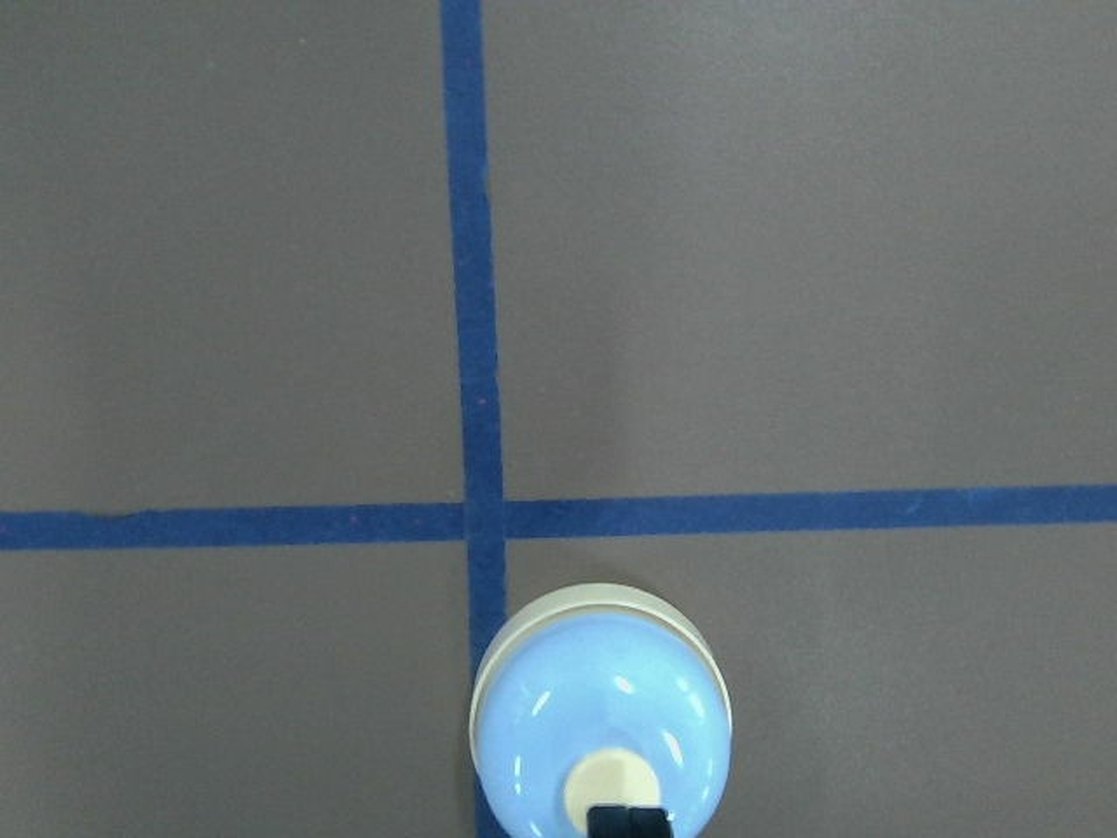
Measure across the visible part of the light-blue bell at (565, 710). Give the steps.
True size: about 6.2 cm
Endpoints: (470, 710), (732, 710)
Apparent size = 732 - 470 = 262 px
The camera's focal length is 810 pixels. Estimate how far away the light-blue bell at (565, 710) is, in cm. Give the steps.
Distance from the camera = focal length * true size / apparent size = 810 * 6.2 / 262 = 19.2 cm
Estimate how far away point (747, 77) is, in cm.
20.0
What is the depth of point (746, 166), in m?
0.201
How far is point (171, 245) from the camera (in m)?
0.200
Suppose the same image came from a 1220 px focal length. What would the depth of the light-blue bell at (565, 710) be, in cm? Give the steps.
Distance from the camera = focal length * true size / apparent size = 1220 * 6.2 / 262 = 28.9 cm
